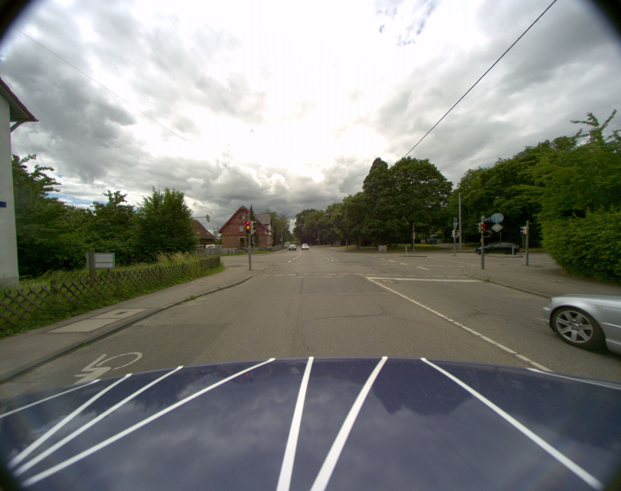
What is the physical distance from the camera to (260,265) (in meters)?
18.5

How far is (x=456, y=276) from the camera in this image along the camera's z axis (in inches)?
433

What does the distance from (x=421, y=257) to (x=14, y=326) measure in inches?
960

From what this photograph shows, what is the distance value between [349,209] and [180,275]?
37.3 metres

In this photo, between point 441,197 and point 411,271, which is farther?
point 441,197

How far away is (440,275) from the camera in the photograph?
440 inches

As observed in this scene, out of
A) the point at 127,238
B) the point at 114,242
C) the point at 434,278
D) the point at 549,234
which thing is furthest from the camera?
the point at 127,238

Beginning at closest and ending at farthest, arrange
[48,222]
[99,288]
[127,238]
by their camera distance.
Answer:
[99,288] → [48,222] → [127,238]

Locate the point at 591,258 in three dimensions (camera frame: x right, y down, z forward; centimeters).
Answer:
(1177, 44, 917)

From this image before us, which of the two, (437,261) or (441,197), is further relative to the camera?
(441,197)

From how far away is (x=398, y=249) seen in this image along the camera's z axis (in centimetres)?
3837

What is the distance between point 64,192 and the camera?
16486 millimetres

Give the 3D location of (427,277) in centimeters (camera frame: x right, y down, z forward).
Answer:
(558, 142, 1051)

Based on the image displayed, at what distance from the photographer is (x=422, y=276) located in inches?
430

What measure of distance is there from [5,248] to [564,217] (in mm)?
24794

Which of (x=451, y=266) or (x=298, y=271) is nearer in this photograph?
(x=298, y=271)

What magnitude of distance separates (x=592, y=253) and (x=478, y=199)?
1153 inches

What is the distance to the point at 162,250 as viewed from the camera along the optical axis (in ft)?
61.1

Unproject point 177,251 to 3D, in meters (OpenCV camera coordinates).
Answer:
(-11.63, 0.28, 18.93)

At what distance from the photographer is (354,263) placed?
53.6ft

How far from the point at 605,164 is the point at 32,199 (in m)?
31.2

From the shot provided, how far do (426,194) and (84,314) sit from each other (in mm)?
41055

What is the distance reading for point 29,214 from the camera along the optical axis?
44.8 ft
